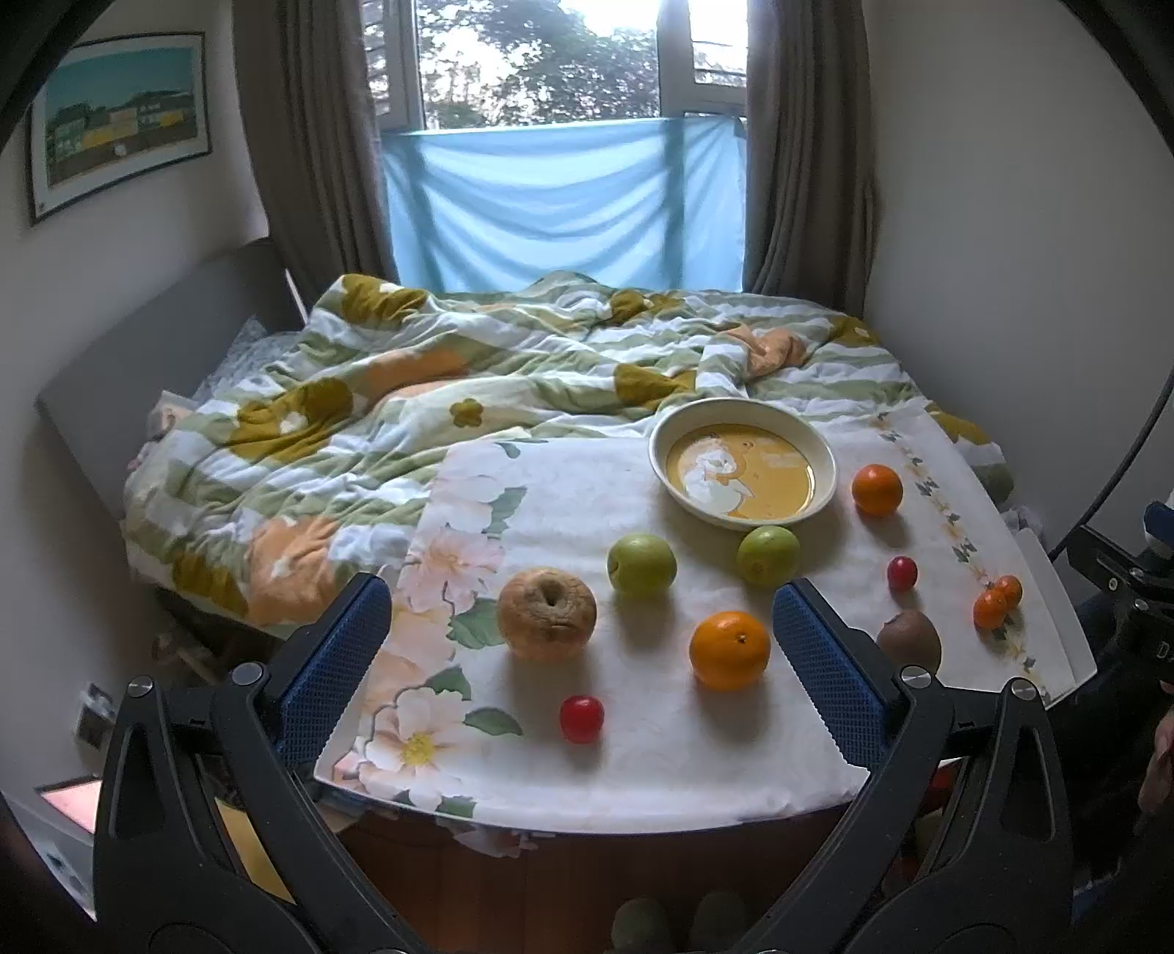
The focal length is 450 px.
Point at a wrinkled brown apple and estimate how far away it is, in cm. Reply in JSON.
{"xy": [544, 604], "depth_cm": 29.1}
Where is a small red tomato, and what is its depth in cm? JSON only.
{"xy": [580, 717], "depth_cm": 25.8}
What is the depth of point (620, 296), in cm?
128.6
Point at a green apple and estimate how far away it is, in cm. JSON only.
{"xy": [642, 564], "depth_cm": 33.0}
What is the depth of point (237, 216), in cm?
109.3
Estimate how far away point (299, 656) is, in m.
0.071
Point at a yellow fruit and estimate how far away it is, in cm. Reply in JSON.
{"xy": [731, 643], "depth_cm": 26.8}
